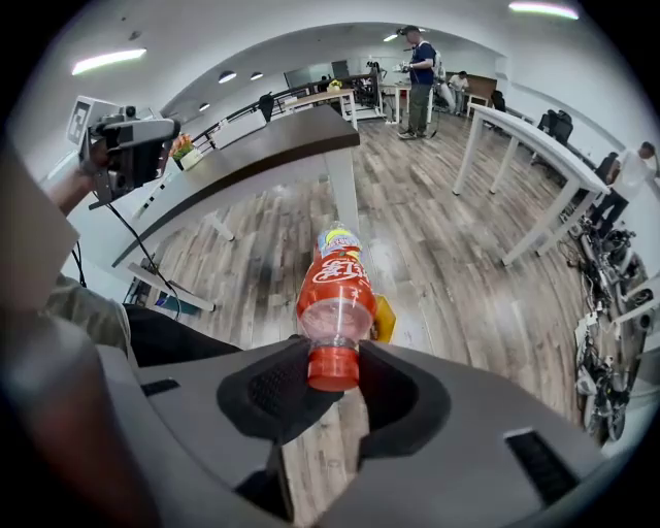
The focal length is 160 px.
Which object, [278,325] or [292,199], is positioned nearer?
[278,325]

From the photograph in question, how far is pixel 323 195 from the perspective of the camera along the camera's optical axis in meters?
1.410

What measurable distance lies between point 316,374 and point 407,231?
1138 millimetres

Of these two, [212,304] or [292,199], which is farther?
[292,199]

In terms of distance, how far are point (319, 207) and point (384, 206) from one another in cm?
55.6

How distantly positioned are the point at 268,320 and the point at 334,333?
0.937 metres

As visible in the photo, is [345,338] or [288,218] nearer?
[345,338]

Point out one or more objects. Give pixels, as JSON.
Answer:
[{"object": "clear plastic bottle", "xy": [335, 294]}]

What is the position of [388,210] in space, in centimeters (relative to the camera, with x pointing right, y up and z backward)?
(43.9, 43.3, -116.7)

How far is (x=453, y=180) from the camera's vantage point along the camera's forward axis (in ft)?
4.055

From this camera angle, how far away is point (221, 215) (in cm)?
167.6

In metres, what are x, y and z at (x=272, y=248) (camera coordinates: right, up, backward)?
(-0.480, 0.137, -1.189)

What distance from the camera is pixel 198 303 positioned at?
2.945ft

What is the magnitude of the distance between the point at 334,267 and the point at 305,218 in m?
1.265

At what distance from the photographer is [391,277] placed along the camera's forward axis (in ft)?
2.938

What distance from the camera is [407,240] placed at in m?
0.999

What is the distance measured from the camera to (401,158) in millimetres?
1568

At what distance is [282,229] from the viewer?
1.278 m
